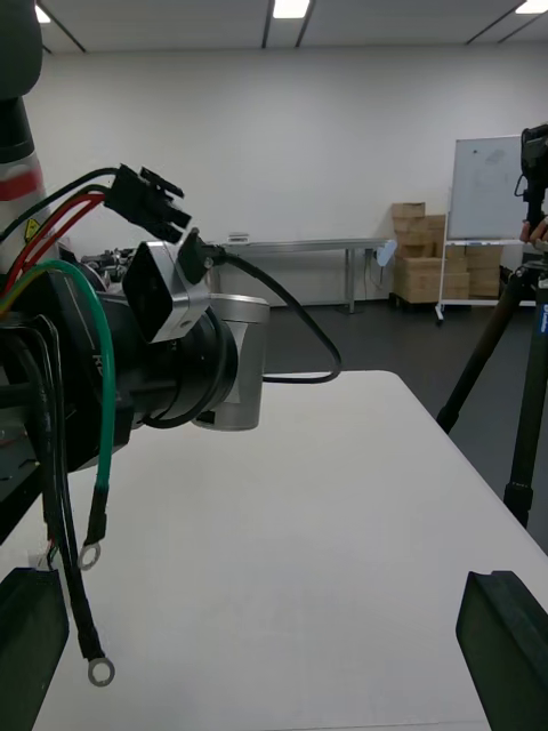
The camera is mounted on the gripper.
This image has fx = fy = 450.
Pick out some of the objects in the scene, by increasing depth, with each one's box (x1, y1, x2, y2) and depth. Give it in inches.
black tripod: [437, 254, 548, 528]; 38.3 in
whiteboard: [448, 136, 527, 241]; 164.4 in
cardboard box: [445, 246, 467, 260]; 182.0 in
cardboard box: [445, 257, 468, 274]; 183.4 in
cardboard box: [466, 246, 502, 271]; 184.7 in
cardboard box: [394, 257, 470, 304]; 186.4 in
cardboard box: [470, 267, 500, 298]; 187.9 in
cardboard box: [426, 215, 446, 233]; 189.4 in
cardboard box: [429, 230, 445, 258]; 191.2 in
cardboard box: [392, 203, 426, 219]; 191.7 in
cardboard box: [394, 218, 428, 234]; 192.8 in
grey metal table: [210, 239, 390, 314]; 194.0 in
cardboard box: [397, 232, 432, 247]; 194.5 in
cardboard box: [396, 243, 433, 260]; 195.5 in

